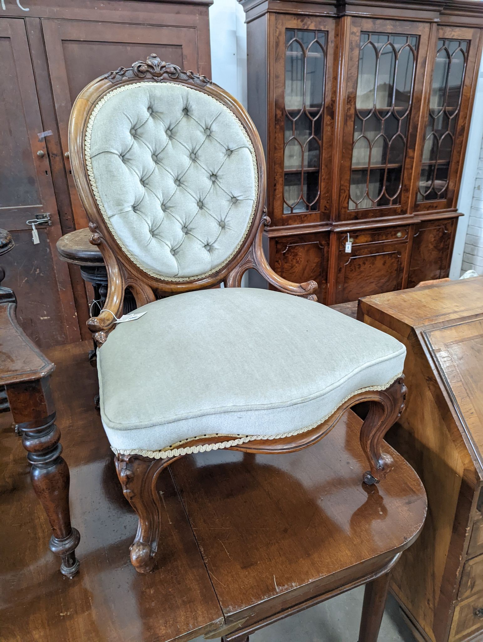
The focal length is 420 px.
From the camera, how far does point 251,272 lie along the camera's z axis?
2439 millimetres

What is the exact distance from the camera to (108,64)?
1.94m

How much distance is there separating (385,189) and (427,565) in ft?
6.58

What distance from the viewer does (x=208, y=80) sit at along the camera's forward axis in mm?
1039

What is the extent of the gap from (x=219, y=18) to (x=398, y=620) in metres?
2.58

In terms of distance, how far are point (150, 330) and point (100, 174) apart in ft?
1.18

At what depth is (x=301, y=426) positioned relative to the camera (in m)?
0.69

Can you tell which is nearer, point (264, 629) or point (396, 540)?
point (396, 540)

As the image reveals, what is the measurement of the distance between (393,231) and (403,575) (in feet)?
6.20

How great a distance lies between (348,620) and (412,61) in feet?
8.17

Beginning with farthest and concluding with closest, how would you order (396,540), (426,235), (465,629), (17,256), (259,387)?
1. (426,235)
2. (17,256)
3. (465,629)
4. (396,540)
5. (259,387)

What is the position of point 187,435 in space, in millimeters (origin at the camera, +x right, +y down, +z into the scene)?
(-81, 173, 638)

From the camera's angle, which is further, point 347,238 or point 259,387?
point 347,238

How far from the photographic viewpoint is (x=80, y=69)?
1.90m

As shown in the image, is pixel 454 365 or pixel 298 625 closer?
pixel 454 365

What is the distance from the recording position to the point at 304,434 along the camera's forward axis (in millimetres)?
727

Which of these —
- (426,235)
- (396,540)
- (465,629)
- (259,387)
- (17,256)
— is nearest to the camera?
(259,387)

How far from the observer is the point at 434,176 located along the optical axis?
258cm

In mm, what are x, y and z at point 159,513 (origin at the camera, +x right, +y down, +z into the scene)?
(-141, 333, 730)

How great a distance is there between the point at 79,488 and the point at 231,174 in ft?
2.63

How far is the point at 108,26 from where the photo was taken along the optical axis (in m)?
1.87

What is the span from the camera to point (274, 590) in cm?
69

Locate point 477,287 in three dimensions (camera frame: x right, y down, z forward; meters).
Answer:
(0.64, -0.09, 1.15)
